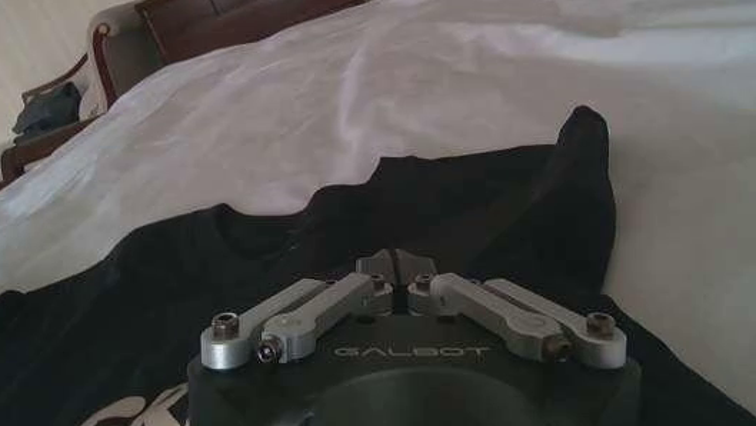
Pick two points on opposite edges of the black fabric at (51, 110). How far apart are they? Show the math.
Physical size ≈ 41.4 cm
Edges: (13, 127), (80, 98)
Size in pixels = √((80 - 13)² + (127 - 98)²) = 73 px
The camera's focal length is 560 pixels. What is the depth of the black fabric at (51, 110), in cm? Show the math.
Distance from the camera = focal length · physical size / size in pixels = 560 · 41.4 / 73 = 317.6 cm
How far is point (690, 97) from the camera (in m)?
0.38
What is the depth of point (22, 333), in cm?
39.9
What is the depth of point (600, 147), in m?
0.33
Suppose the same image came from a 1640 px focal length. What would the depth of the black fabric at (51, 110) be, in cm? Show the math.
Distance from the camera = focal length · physical size / size in pixels = 1640 · 41.4 / 73 = 930.1 cm
